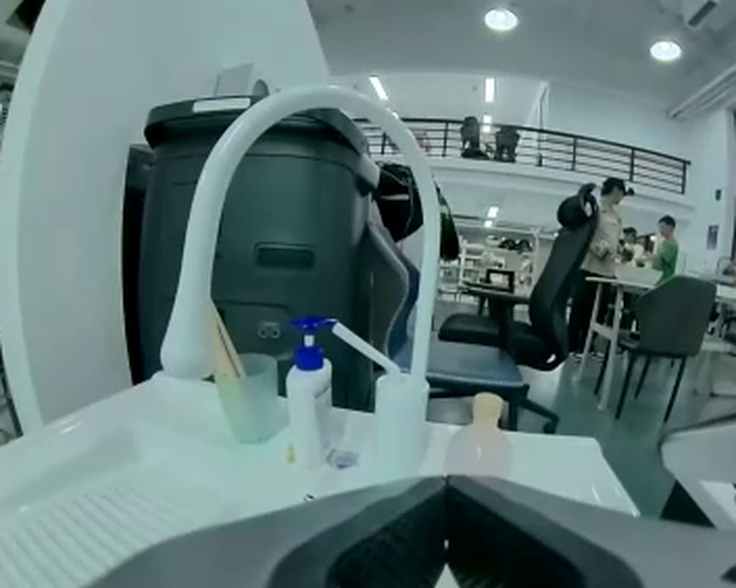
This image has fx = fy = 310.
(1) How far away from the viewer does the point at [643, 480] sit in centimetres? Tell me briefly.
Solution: Roughly 75.8 cm from the viewpoint.
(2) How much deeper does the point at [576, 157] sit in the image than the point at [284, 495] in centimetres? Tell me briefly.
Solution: The point at [576, 157] is farther by 409.5 cm.
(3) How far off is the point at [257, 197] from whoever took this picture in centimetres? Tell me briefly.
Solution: Depth: 64.4 cm.
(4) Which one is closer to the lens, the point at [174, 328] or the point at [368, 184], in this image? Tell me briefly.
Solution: The point at [174, 328] is closer.
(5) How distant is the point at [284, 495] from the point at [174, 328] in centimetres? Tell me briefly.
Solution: Roughly 23.3 cm.
